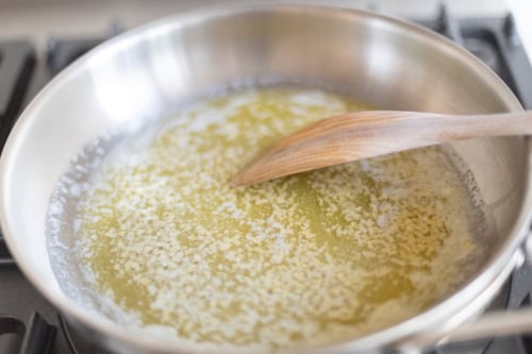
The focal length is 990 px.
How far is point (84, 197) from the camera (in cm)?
49.2
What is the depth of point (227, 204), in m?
0.48
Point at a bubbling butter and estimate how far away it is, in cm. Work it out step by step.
Position in the image: (270, 230)
Edge pixels: (76, 220), (471, 239)
Size in the image = √((471 - 76)² + (239 - 220)²) = 395 px
Physical size ≈ 18.5 cm
Depth = focal length · physical size / size in the image = 990 · 18.5 / 395 = 46.4 cm
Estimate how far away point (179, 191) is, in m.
0.49
